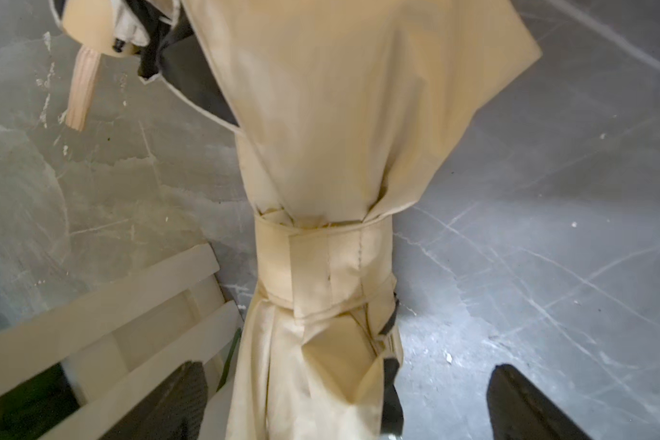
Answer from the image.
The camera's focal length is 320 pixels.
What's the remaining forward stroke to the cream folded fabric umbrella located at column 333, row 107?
36 mm
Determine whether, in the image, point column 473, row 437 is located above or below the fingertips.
below
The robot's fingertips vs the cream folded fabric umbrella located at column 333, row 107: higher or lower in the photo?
lower
